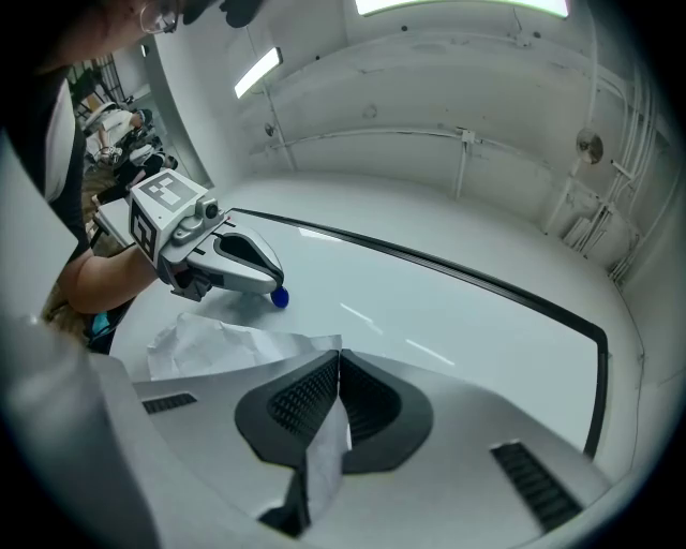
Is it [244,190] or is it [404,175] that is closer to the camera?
[404,175]

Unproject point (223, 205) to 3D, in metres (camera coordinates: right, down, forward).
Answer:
(-1.880, -1.078, 2.104)

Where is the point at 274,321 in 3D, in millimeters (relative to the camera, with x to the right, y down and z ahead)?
(-82, 57, 183)

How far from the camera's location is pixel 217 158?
7.723ft

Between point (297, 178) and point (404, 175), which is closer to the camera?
point (404, 175)

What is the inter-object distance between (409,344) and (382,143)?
5.532 feet

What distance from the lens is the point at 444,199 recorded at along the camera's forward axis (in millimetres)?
1057

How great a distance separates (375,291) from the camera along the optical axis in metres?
0.175

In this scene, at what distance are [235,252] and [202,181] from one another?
170.93 inches

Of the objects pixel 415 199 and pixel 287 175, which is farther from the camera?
pixel 287 175

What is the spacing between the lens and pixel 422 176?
1215 millimetres

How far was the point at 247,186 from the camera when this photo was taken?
2448 mm

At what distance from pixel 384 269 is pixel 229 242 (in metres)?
0.199

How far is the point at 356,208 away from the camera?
1163mm

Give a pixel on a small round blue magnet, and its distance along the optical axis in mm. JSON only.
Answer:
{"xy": [280, 299], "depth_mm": 189}

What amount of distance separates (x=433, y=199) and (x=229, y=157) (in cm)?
382.4

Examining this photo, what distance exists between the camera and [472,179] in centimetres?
96.0

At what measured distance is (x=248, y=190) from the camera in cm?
222.9
